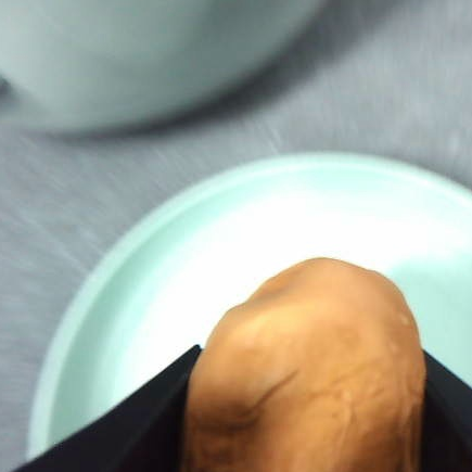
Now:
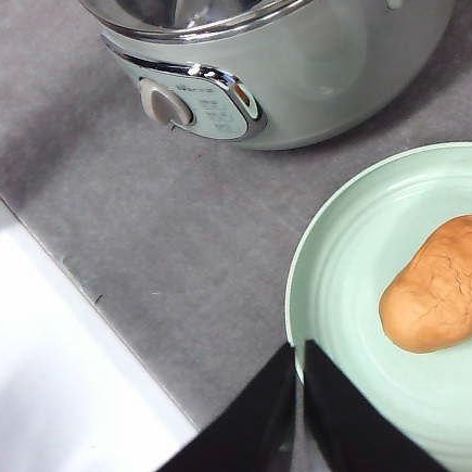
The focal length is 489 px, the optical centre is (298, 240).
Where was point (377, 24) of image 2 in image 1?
out of view
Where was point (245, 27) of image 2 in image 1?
out of view
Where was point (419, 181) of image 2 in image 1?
[287, 210]
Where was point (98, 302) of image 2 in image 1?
out of view
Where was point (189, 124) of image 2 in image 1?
out of view
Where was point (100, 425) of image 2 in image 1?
out of view
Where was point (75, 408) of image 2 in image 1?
out of view
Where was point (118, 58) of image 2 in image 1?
out of view
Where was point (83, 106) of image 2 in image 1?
out of view
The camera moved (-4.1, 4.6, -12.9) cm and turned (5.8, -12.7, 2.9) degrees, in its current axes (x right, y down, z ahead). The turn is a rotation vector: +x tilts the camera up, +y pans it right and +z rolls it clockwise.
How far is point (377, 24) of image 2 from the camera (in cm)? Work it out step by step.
Match in image 1: out of view, so can't triangulate
Depth by eye ≈ 27.7 cm
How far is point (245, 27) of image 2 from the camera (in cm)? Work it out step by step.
Match in image 1: out of view, so can't triangulate
Depth by eye ≈ 25.5 cm
